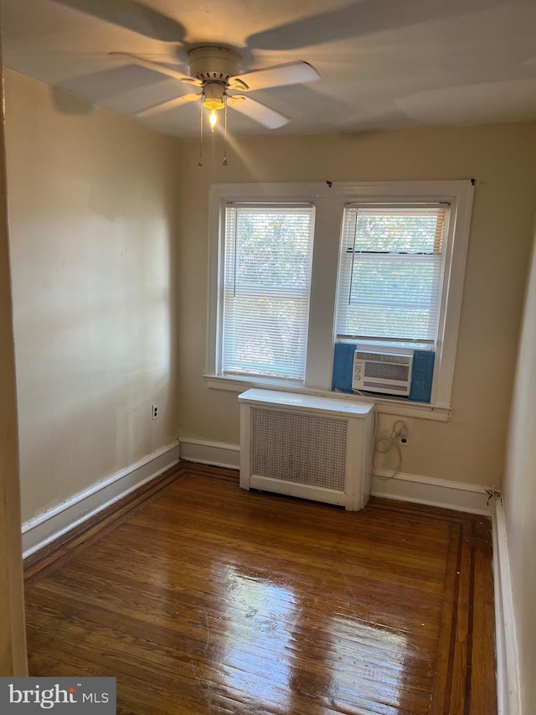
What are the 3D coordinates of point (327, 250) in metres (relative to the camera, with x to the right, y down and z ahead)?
(0.41, -0.73, 3.40)

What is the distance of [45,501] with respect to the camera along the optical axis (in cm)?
276

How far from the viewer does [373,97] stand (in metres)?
2.55

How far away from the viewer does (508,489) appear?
2.71 meters

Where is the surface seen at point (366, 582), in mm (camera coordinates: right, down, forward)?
(503, 1151, 2537)

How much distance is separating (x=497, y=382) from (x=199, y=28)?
2543 mm

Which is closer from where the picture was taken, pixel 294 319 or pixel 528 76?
pixel 528 76

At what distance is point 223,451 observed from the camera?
3.93 metres

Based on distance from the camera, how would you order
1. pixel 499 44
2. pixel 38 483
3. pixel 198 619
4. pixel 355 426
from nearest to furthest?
pixel 499 44 → pixel 198 619 → pixel 38 483 → pixel 355 426

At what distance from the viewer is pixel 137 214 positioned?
10.8 feet

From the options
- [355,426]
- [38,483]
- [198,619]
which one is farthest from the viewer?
[355,426]

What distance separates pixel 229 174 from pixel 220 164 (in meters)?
0.11

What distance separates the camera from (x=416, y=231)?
3.22 metres

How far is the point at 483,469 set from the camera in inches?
128

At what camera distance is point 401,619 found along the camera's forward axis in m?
2.29

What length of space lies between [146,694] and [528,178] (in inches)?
127

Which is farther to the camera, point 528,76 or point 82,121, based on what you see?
point 82,121

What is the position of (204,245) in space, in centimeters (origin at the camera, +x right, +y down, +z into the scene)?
(-48, -84, 374)

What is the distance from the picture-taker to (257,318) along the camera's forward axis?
371 cm

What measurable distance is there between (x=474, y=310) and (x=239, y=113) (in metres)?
1.86

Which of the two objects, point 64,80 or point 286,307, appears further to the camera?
point 286,307

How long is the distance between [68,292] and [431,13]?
215cm

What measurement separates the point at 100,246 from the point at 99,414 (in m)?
1.04
